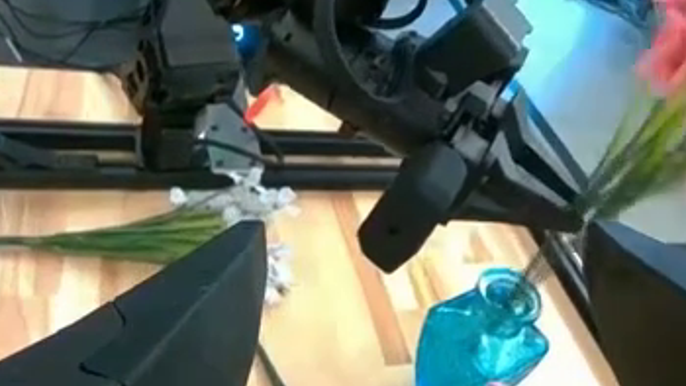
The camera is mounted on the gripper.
**How much farther into the scene does point (251, 112) lie than point (208, 44)? Use millimetres. Just the number.**
190

**How far into the scene is point (538, 385), counting from the camera? Use millimetres. Just the number.**
541

**Estimate the distance from the camera to point (636, 253). Use millimetres. Just the number.**
89

